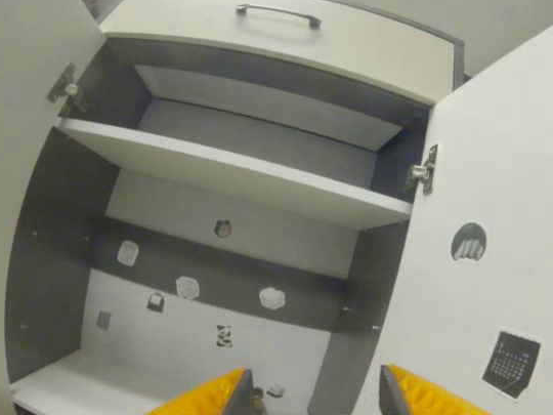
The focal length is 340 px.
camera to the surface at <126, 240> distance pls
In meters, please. 0.62 m
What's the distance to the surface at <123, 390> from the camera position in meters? 0.47 m
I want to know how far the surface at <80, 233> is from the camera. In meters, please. 0.54 m
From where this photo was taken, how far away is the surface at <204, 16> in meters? 0.39 m
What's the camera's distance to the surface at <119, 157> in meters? 0.53 m
